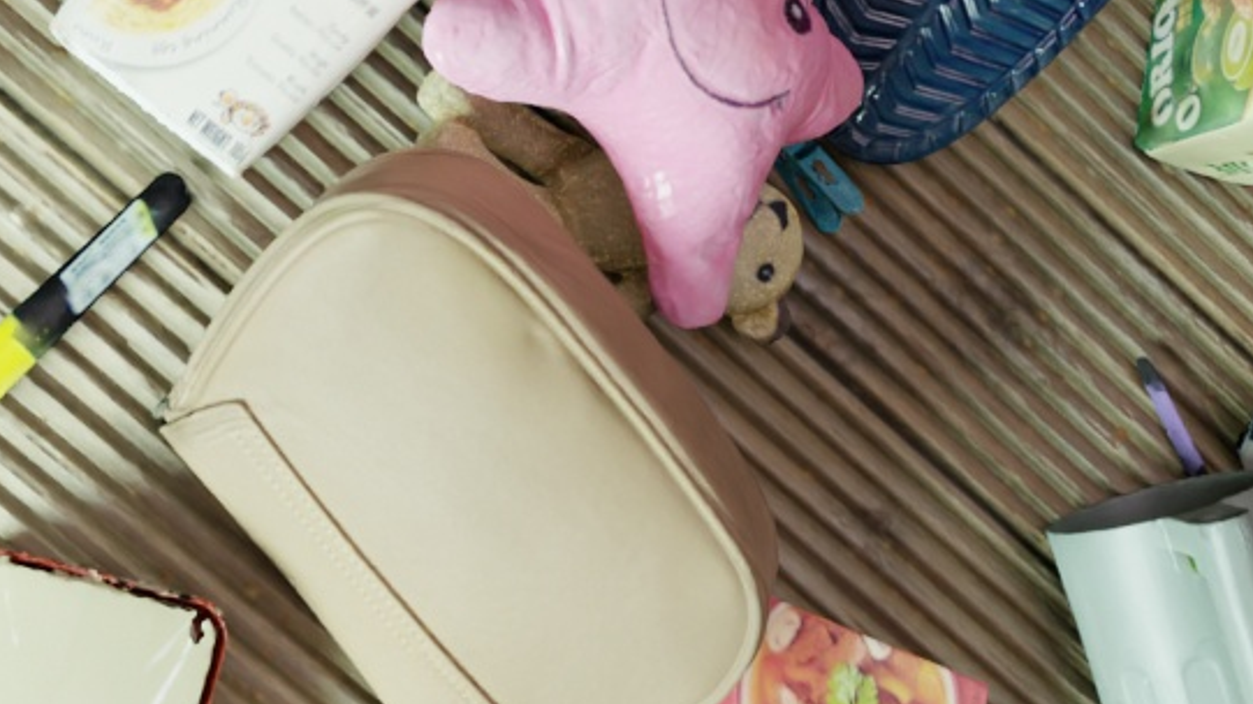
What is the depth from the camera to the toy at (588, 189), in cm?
75.0
